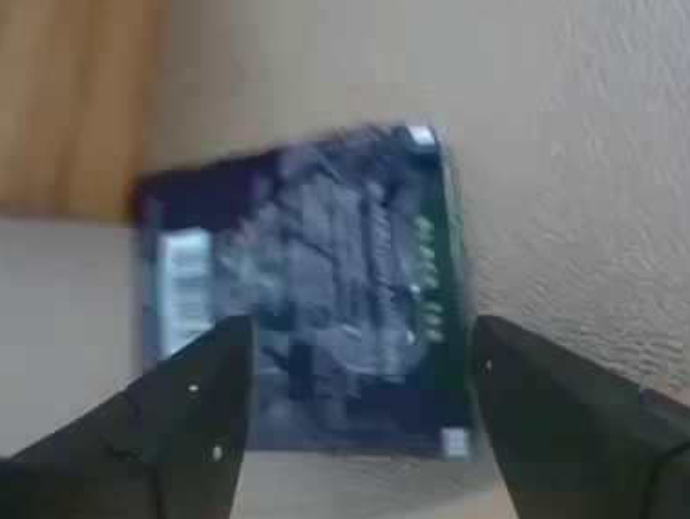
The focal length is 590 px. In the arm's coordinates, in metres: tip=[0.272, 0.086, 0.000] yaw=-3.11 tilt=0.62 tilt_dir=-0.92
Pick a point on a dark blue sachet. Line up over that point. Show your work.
Dark blue sachet: at (303, 282)
Spot straight below the gripper: (374, 339)
Offset right in the picture ~ -0.015 m
Offset up in the picture ~ 0.010 m
Picture right, in the arm's axes = (cos(yaw), sin(yaw)) = (cos(-3.11), sin(-3.11)) = (-1.000, -0.032)
Picture up, in the arm's axes = (-sin(yaw), cos(yaw)) = (0.032, -1.000)
Move = offset right * picture right + offset up * picture up = -0.015 * (-1.000, -0.032) + 0.010 * (0.032, -1.000) = (0.015, -0.010) m
Goal = tip + move = (0.272, 0.086) + (0.015, -0.010) = (0.287, 0.076) m
Distance to move = sqrt(0.015**2 + (-0.010)**2) = 0.018 m
Lined up before moving (within 0.02 m)? 0.018 < 0.02, so yes
